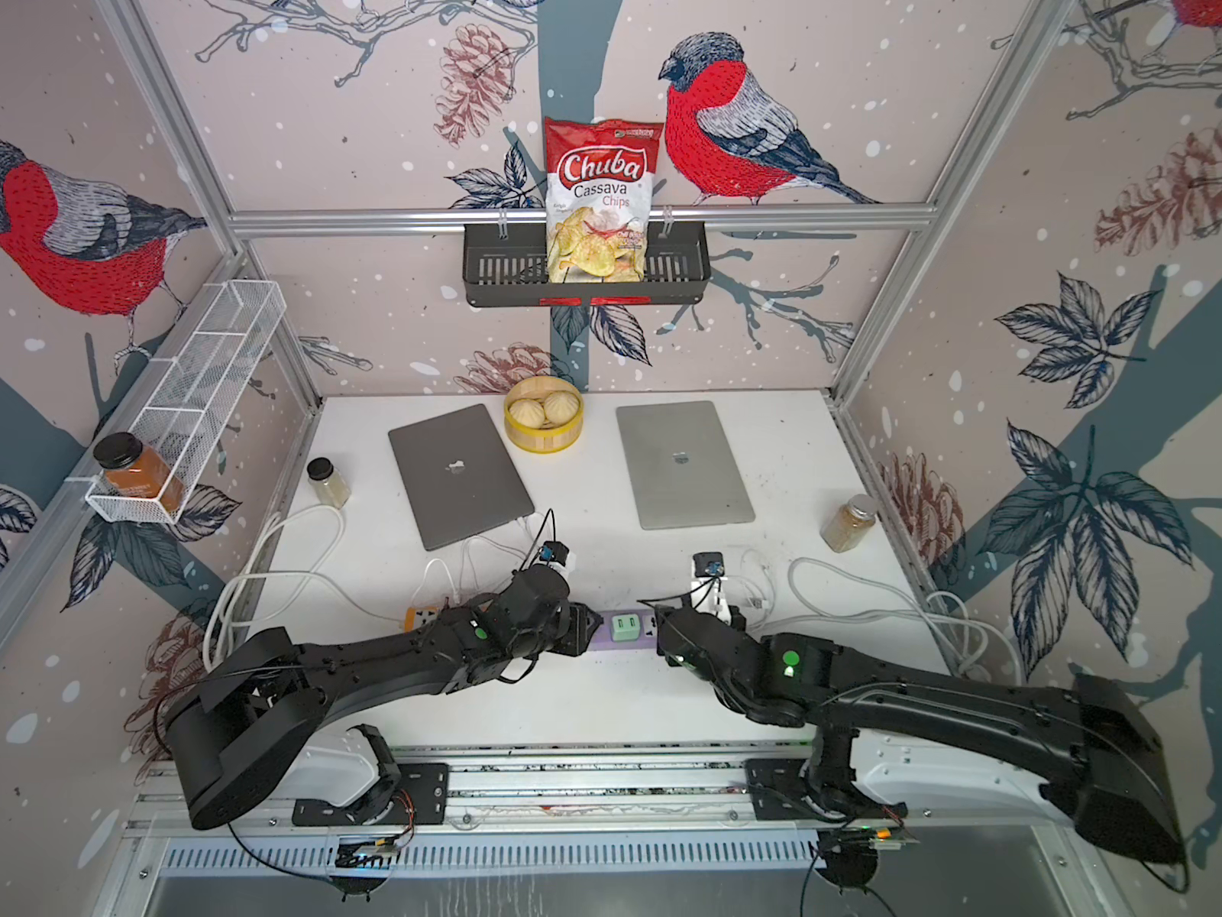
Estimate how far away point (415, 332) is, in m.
1.152
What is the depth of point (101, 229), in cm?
71.7
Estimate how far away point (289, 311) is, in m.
1.112
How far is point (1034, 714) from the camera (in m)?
0.450
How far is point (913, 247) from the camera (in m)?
0.991
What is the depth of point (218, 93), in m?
0.812
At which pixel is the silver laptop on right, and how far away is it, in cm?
(682, 467), 109.1 cm
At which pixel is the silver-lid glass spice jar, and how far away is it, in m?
(848, 524), 0.927 m
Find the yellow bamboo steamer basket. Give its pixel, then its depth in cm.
(544, 414), 113.1 cm
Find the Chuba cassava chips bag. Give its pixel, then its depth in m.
(599, 173), 0.866 m
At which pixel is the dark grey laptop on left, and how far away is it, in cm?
(460, 481), 108.0 cm
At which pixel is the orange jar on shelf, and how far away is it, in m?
(156, 464), 0.647 m
